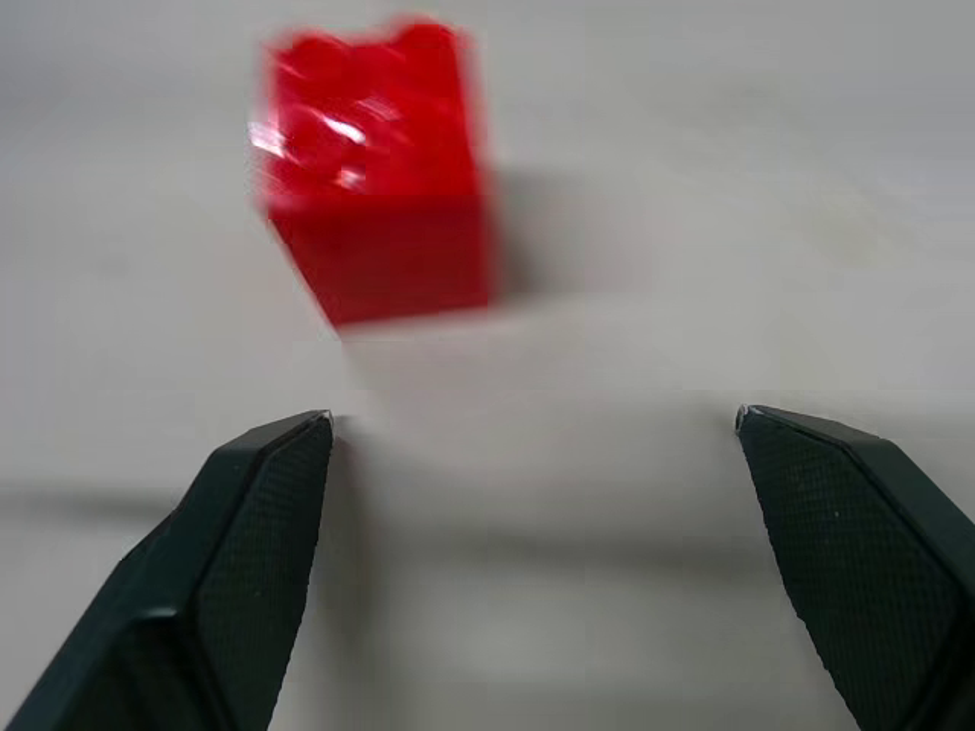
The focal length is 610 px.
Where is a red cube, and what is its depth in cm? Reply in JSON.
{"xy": [370, 194], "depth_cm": 8.2}
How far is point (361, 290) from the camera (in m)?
0.100
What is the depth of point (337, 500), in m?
0.099
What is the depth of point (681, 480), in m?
0.097
